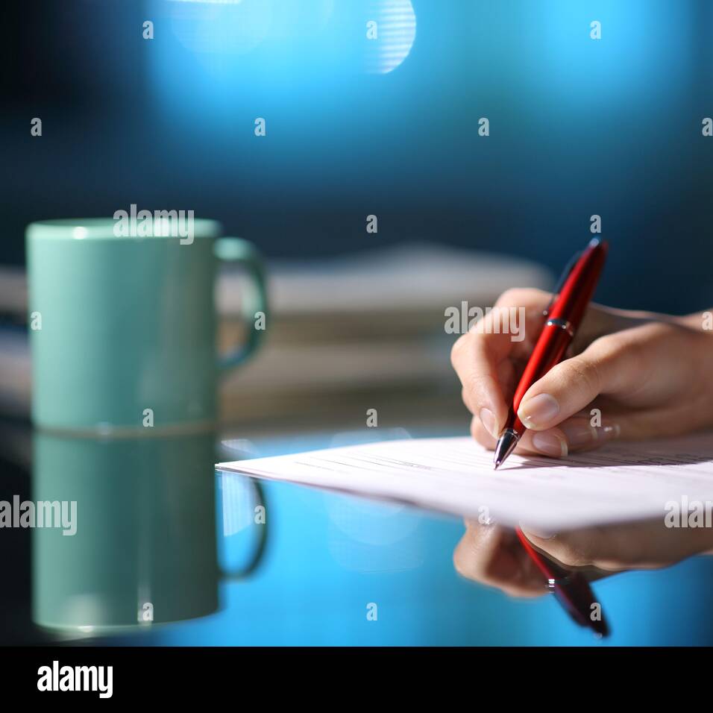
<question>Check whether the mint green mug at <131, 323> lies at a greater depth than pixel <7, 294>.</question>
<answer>No</answer>
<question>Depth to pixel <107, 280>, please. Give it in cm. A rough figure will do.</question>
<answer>The camera is 69 cm from pixel <107, 280>.</answer>
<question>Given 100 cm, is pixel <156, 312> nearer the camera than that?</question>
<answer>Yes</answer>
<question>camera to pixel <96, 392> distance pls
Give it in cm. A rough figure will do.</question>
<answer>Maybe 70 cm.</answer>
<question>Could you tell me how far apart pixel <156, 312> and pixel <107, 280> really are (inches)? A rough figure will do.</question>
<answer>That's roughly 1 in.</answer>
